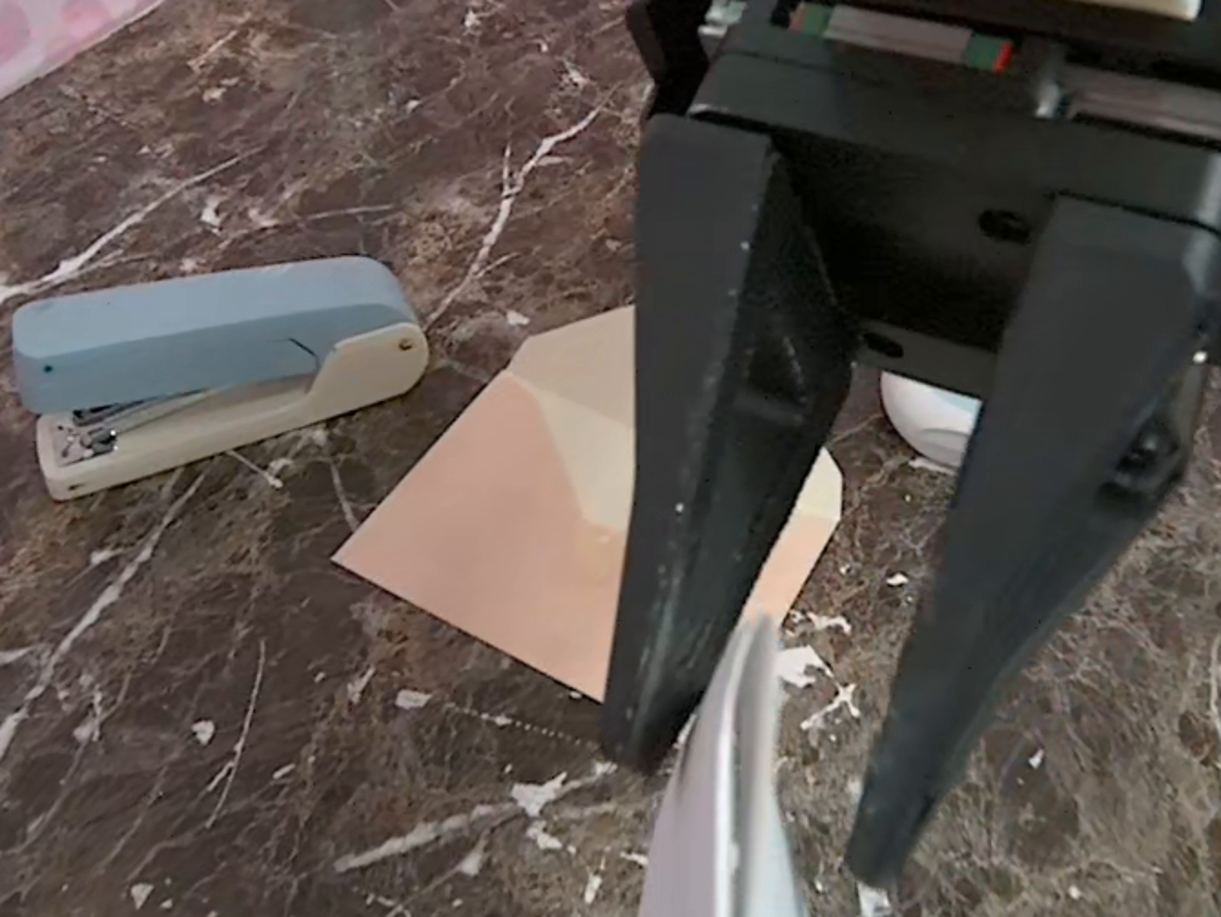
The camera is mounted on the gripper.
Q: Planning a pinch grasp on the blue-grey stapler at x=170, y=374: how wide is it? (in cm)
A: I'd say 6.7 centimetres.
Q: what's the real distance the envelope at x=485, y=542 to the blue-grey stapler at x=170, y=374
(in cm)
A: Best guess: 13.3 centimetres.
